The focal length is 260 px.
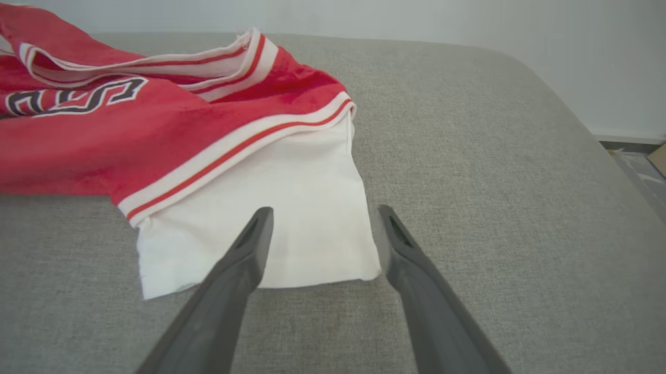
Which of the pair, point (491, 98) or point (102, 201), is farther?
point (491, 98)

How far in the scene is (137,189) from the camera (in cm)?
14.7

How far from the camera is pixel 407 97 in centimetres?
24.6

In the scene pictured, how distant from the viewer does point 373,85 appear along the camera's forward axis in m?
0.253

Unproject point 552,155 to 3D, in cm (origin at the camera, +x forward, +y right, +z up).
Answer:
(22.5, 19.9, 4.7)

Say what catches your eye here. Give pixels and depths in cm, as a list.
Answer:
- flat sleeve [250,182]: 16.1 cm

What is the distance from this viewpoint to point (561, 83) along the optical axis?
570 mm

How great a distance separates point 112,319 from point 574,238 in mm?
296

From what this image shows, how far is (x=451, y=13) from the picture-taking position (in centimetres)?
45.9

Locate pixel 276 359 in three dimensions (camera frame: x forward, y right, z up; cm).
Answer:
(12.7, -2.8, -7.7)

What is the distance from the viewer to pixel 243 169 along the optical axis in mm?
161

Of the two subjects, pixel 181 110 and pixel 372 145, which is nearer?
pixel 181 110

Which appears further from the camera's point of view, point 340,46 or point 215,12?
point 215,12

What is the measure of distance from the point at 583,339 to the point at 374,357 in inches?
4.93

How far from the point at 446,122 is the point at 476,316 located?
0.166m

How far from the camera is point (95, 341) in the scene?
0.404 feet

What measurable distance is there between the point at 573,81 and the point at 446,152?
0.635m

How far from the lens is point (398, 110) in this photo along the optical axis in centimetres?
23.2
